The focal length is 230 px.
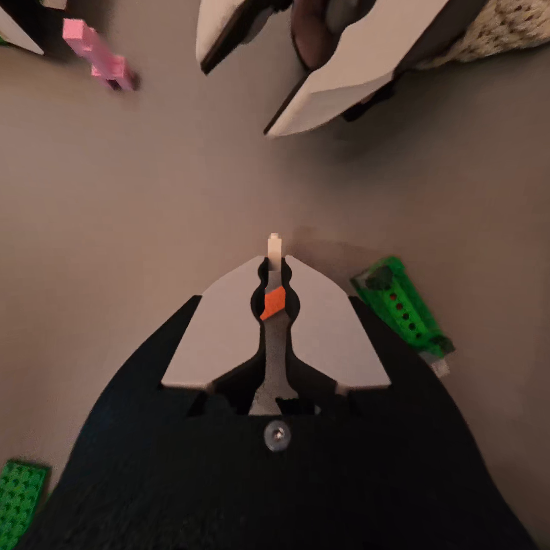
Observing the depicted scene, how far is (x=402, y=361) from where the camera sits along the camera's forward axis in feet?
0.23

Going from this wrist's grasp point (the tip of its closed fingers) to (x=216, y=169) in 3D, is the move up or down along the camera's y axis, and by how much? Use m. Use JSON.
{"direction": "up", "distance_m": 0.075}

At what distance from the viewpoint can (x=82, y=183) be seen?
0.606 ft

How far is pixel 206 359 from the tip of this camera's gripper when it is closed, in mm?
85

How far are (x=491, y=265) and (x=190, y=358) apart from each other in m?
0.22

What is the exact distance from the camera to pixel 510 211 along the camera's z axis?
0.18 meters

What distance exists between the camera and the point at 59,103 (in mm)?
188

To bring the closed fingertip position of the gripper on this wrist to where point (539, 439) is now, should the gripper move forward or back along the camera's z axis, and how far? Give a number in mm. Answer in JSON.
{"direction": "forward", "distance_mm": 27}

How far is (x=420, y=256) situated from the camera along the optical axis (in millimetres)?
179

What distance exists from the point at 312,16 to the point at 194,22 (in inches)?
4.66

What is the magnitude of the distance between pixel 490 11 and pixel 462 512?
0.890 ft

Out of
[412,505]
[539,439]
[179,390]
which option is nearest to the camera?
[412,505]

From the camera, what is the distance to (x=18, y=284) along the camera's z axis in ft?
0.59

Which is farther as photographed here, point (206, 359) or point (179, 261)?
point (179, 261)

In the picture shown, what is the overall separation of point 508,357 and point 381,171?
0.561 feet

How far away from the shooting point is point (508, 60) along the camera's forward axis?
0.18 m

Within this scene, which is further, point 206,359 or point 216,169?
point 216,169

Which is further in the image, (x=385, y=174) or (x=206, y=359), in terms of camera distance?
(x=385, y=174)

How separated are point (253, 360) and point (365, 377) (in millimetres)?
33

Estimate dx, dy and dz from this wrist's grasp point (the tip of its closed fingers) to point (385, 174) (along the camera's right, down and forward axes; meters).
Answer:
(0.087, -0.071, 0.038)

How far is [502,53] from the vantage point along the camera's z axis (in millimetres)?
185

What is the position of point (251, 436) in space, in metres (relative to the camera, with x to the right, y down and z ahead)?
(-0.005, 0.034, 0.049)

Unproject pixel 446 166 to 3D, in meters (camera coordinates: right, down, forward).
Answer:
(0.135, -0.085, 0.182)

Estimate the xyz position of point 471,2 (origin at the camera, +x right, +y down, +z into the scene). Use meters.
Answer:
(0.077, -0.106, 0.090)

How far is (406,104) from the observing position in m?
0.18

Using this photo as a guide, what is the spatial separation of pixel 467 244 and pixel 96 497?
9.30 inches

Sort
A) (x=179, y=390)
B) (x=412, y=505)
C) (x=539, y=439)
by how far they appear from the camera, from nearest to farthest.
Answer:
1. (x=412, y=505)
2. (x=179, y=390)
3. (x=539, y=439)
